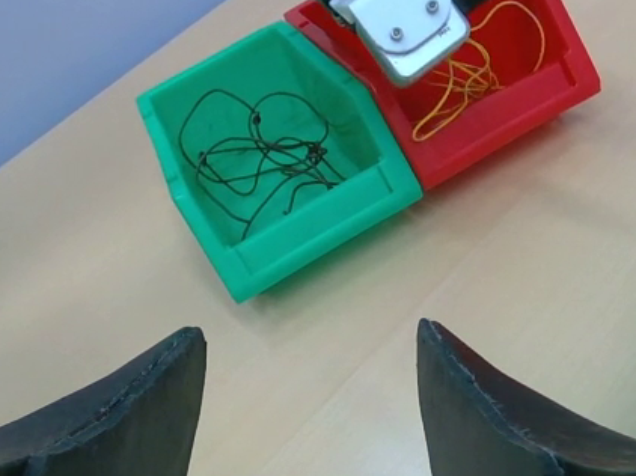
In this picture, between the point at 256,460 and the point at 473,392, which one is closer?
the point at 473,392

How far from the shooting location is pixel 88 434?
0.080 metres

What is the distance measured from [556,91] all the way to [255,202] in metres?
0.206

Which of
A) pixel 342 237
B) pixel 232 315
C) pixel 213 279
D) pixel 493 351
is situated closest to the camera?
pixel 493 351

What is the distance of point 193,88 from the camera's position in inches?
16.75

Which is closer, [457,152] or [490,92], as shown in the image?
[457,152]

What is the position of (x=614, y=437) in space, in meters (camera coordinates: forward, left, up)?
(0.076, -0.039, -0.026)

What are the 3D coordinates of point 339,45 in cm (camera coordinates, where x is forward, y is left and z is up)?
(37.0, -1.4, 11.8)

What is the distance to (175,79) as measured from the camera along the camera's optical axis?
421 millimetres

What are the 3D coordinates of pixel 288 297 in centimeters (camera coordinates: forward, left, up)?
(35.5, 1.7, -3.6)

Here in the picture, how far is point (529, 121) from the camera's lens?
33.7 centimetres

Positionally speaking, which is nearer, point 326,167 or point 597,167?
point 597,167

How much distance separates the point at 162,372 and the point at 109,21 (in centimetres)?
67.7

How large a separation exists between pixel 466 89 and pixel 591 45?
0.372 feet

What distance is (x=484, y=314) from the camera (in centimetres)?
29.8

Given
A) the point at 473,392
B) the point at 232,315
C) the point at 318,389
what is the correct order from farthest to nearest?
the point at 232,315, the point at 318,389, the point at 473,392

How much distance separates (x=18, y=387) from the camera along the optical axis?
0.389 metres

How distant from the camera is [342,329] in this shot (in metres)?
0.325

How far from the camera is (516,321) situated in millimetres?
288

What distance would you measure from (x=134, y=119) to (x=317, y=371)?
383 mm

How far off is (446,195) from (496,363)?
12.3 centimetres

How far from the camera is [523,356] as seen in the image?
27.5cm

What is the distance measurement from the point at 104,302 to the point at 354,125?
0.702 feet
